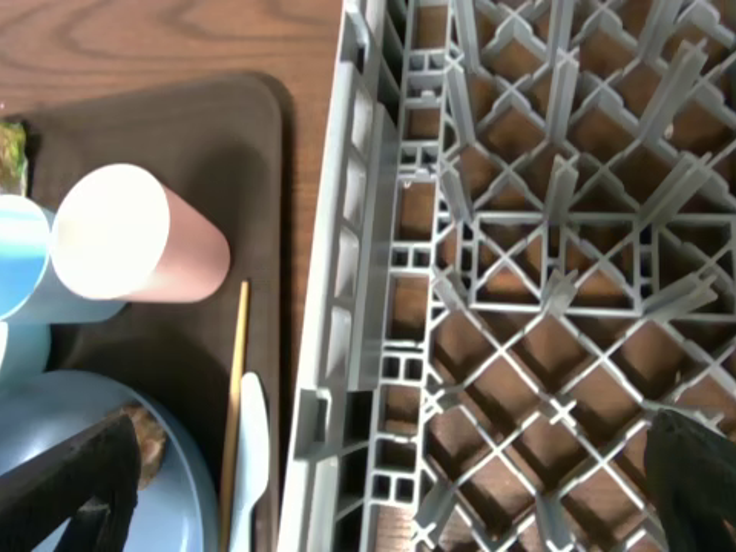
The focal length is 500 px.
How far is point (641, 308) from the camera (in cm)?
26.7
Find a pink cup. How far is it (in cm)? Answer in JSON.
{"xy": [137, 247], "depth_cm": 31.5}
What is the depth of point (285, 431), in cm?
31.3
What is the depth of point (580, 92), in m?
0.31
